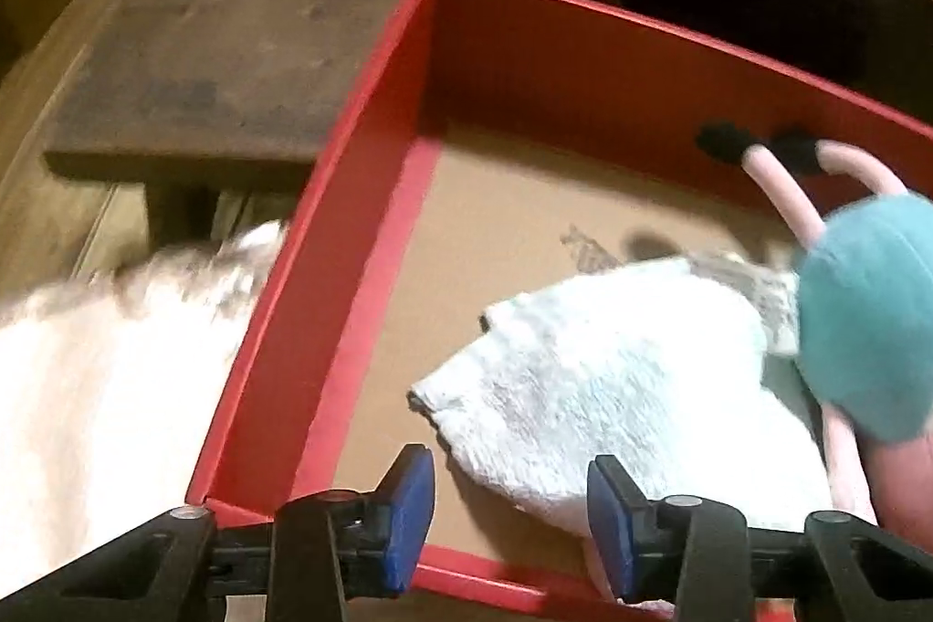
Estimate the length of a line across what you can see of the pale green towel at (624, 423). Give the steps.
Real size ~ 9.1 cm
Edges: (470, 475), (764, 377)
Apparent size = sqrt((764 - 470)**2 + (475 - 377)**2) = 310 px
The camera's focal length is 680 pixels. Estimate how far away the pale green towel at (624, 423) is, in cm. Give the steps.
Depth = focal length * real size / apparent size = 680 * 9.1 / 310 = 20.0 cm
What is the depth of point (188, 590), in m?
0.071
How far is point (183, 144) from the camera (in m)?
0.254
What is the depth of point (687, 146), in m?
0.251
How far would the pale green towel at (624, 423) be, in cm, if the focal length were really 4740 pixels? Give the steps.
Depth = focal length * real size / apparent size = 4740 * 9.1 / 310 = 139.1 cm
